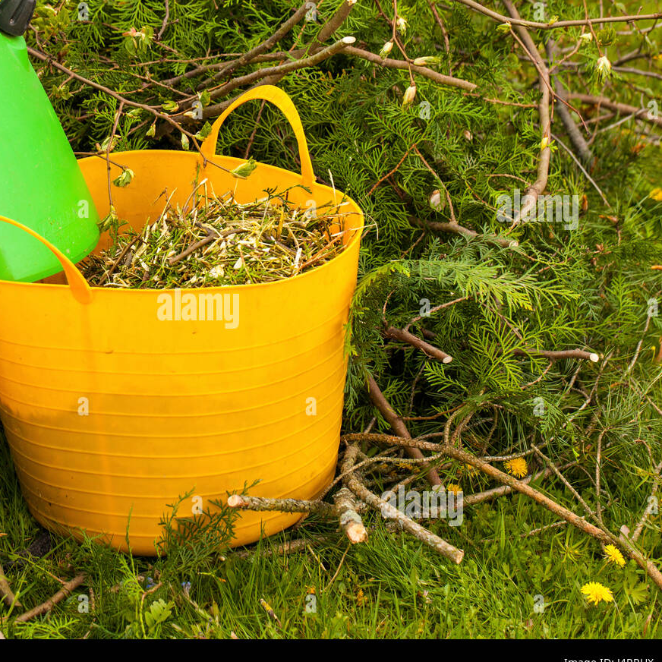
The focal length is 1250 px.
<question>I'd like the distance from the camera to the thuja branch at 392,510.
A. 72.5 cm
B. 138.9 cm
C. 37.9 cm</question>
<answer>B</answer>
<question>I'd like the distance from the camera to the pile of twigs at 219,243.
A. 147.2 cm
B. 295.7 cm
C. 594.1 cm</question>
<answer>A</answer>
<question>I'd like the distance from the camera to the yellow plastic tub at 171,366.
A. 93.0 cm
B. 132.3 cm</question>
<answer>B</answer>
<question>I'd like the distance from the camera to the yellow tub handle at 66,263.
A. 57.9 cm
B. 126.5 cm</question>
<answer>B</answer>
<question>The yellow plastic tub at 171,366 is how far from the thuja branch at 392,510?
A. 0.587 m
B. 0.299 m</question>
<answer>B</answer>
